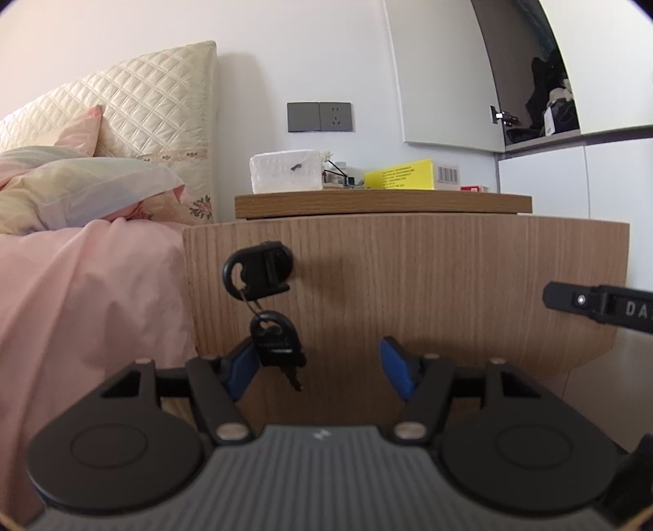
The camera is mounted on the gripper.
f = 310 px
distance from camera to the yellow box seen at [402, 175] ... 15.7 in
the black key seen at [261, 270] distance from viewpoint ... 5.4 in
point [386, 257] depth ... 6.6 in
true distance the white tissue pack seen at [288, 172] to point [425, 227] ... 9.7 in
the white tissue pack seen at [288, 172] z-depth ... 14.4 in
